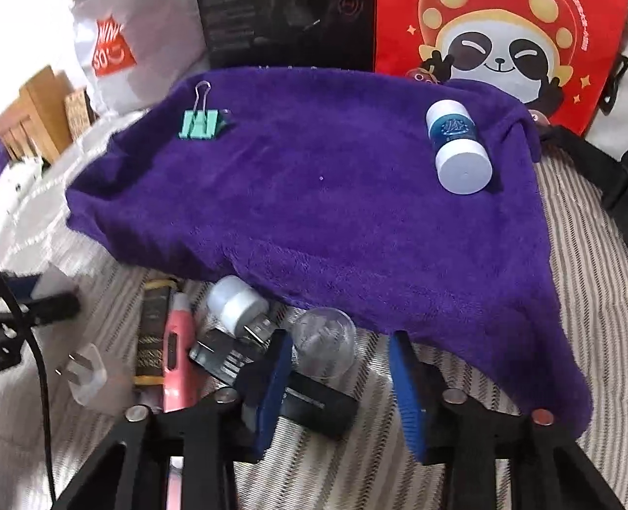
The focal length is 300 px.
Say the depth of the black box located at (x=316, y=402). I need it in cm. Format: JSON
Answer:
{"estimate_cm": 11.2}
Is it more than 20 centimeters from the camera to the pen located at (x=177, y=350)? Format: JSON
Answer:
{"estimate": false}
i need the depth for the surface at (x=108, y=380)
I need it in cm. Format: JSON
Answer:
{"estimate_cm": 10.9}
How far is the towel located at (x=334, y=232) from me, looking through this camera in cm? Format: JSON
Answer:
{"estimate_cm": 16.9}
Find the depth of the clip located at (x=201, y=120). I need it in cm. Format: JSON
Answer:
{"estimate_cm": 24.1}
